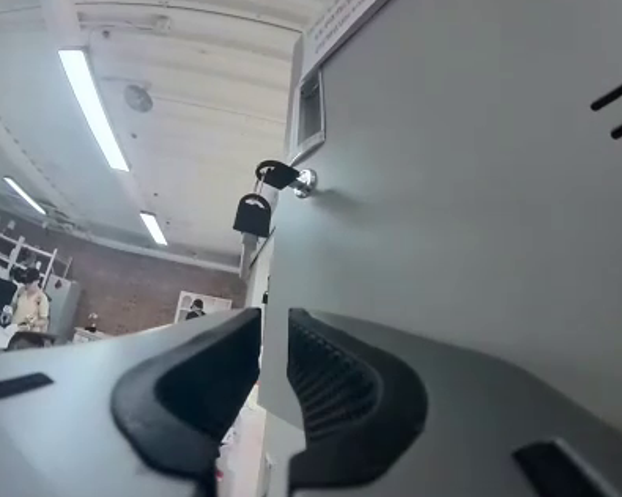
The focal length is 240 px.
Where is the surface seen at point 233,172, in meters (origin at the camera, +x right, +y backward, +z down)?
(-0.778, -2.236, -0.764)

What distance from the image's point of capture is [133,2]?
0.64m

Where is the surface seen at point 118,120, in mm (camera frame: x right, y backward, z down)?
(-1670, -1462, -1065)

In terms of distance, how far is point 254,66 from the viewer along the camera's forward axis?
3.876 feet

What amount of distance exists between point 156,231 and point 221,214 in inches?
40.51

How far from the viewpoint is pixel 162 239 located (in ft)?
11.01

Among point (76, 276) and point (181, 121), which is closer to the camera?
point (181, 121)

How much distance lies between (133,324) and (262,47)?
493.3cm

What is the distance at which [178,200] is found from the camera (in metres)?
2.82

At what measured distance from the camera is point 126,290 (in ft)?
12.85

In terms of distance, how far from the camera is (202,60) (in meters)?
1.09

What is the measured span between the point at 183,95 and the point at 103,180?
7.058 ft

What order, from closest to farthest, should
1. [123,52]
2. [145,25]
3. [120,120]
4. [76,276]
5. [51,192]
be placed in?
1. [145,25]
2. [123,52]
3. [120,120]
4. [51,192]
5. [76,276]

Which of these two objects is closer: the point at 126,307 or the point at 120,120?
the point at 120,120

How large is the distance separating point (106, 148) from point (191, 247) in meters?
3.39

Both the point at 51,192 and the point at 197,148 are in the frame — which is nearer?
the point at 197,148

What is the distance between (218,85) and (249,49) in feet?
1.19

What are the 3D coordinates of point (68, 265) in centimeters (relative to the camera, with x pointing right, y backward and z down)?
(-485.0, -346.0, 61.5)

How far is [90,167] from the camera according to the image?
2109 millimetres

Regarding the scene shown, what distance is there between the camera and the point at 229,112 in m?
1.52

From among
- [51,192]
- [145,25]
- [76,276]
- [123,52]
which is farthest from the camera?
[76,276]

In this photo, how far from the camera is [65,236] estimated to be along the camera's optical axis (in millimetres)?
3544

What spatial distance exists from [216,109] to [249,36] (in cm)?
63.9
